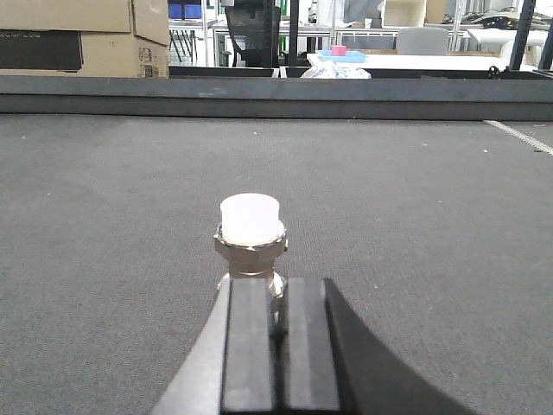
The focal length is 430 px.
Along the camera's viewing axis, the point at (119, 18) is 32.9 in out.
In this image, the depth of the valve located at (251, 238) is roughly 10.6 in.
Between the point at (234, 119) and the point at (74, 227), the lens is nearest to the point at (74, 227).
